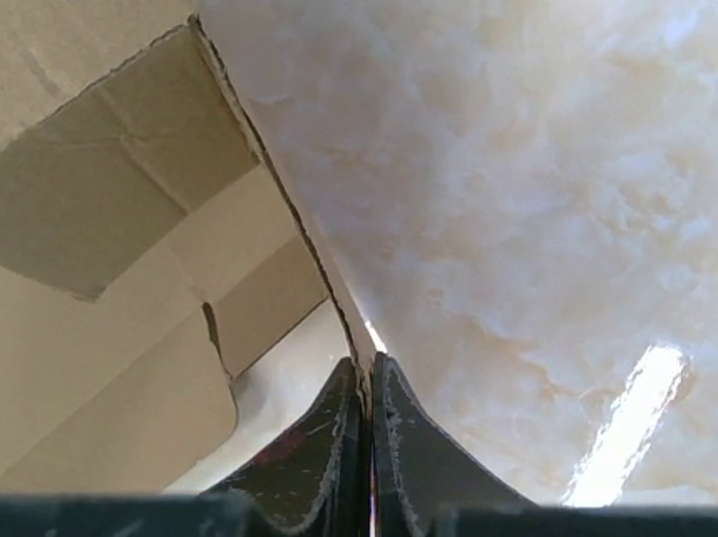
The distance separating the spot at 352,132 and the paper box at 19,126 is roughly 18.9 centimeters.
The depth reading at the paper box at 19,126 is 11.4 centimeters.
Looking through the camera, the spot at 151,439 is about 31.5 centimeters away.
